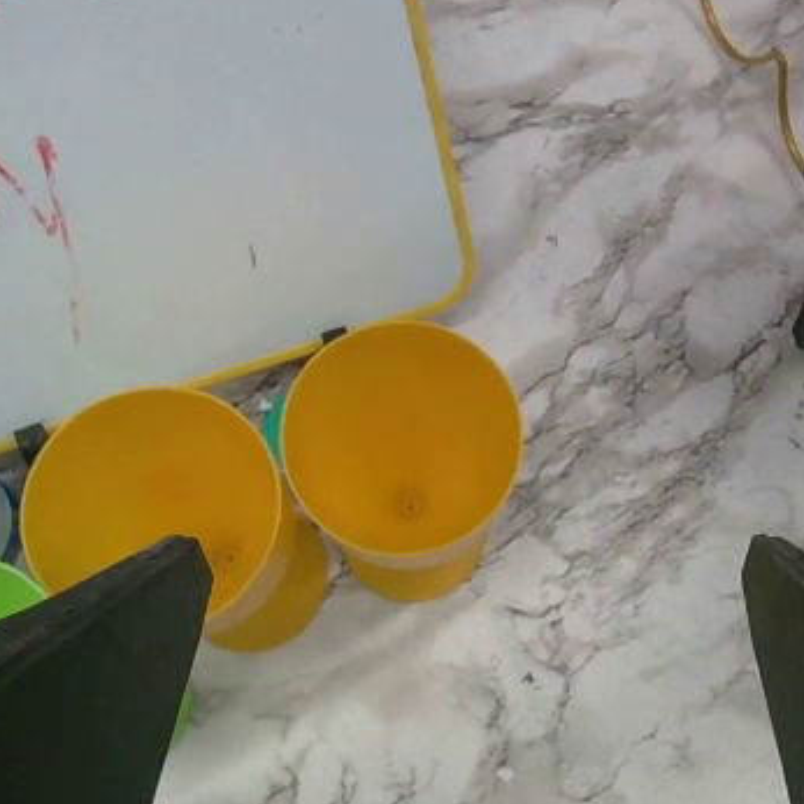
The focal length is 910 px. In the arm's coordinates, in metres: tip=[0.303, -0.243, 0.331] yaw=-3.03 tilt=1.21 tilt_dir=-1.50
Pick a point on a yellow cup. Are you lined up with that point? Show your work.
Yellow cup: at (403, 426)
Where the gripper would land if it went straight down: (434, 693)
Gap right in the picture ≈ -0.018 m
Gap up in the picture ≈ 0.100 m
Picture right, in the arm's axes = (cos(yaw), sin(yaw)) = (cos(-3.03), sin(-3.03)) = (-0.994, -0.111)
Picture up, in the arm's axes = (-sin(yaw), cos(yaw)) = (0.111, -0.994)
Move = gap right × picture right + gap up × picture up = -0.018 × (-0.994, -0.111) + 0.100 × (0.111, -0.994) = (0.029, -0.097) m
Goal = tip + move = (0.303, -0.243) + (0.029, -0.097) = (0.332, -0.340) m
Distance to move = √(0.029² + (-0.097)²) = 0.101 m
Lined up (within 0.02 m)? 0.101 ≥ 0.02, so no
